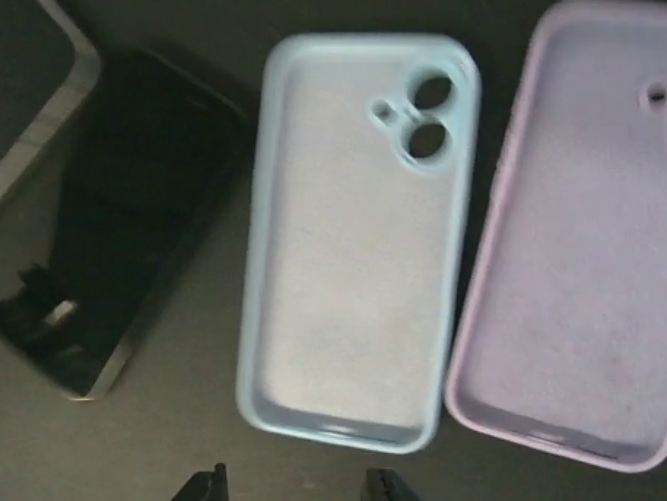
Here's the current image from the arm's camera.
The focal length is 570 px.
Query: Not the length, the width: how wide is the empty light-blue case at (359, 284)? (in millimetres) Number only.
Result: 82
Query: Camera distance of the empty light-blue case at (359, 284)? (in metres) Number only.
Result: 0.22
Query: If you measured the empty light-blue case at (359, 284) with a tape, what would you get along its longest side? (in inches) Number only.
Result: 6
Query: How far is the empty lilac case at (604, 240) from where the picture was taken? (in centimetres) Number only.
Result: 20
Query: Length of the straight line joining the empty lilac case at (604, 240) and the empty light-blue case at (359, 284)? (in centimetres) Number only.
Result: 9
